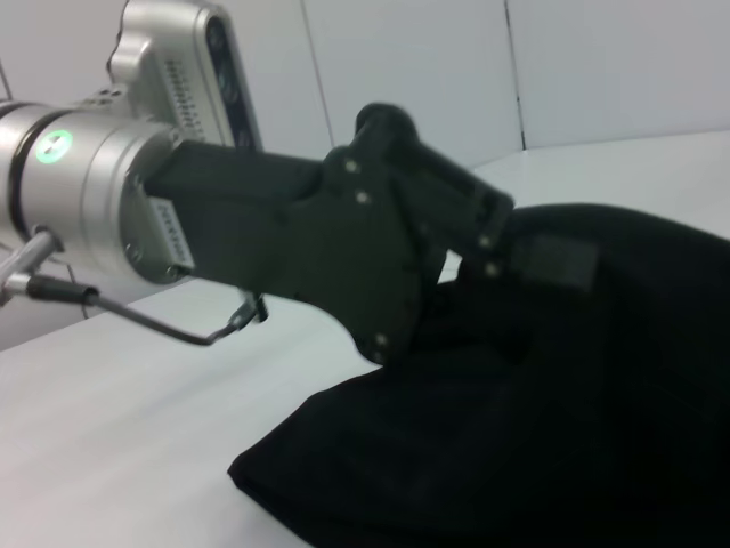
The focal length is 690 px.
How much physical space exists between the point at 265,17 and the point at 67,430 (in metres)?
0.635

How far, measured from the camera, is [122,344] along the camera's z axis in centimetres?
62.4

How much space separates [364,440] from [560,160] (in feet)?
2.657

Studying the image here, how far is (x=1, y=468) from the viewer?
1.378 ft

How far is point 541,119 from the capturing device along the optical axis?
1.201 meters

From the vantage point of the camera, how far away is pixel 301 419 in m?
0.385

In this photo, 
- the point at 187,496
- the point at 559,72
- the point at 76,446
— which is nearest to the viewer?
the point at 187,496

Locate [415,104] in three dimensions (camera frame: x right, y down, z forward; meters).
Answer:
(0.069, -0.269, 1.088)

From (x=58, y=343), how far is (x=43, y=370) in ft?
0.271

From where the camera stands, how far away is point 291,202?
22.9 cm

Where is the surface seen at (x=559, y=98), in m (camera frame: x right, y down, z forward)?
(0.313, -0.295, 1.160)

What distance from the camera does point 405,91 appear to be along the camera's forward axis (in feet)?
3.517

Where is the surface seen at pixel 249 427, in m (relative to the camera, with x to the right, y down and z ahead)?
(-0.071, 0.087, 0.398)

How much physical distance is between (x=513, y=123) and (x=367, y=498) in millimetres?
1031

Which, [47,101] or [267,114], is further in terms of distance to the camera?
[267,114]

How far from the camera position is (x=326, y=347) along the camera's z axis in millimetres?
497

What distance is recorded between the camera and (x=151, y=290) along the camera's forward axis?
0.831 metres

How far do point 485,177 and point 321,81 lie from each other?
29.3 cm

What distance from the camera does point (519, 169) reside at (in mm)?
1071

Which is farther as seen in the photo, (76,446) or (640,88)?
(640,88)

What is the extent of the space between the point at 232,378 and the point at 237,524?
0.181 metres

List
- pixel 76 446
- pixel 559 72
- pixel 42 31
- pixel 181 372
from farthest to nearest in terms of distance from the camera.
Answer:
pixel 559 72, pixel 42 31, pixel 181 372, pixel 76 446
